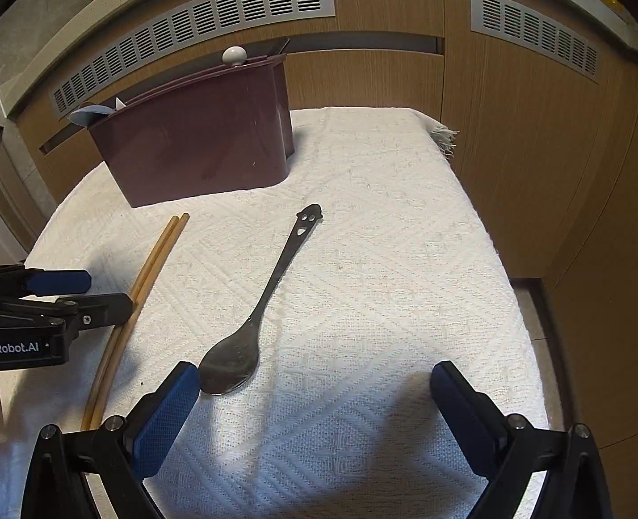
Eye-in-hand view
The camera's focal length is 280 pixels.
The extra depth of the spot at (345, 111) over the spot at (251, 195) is 0.127 metres.
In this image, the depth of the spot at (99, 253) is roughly 0.189 metres.
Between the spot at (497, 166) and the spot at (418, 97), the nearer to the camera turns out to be the spot at (418, 97).
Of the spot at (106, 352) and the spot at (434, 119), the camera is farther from the spot at (434, 119).
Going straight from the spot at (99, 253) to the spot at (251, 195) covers 0.150 metres.
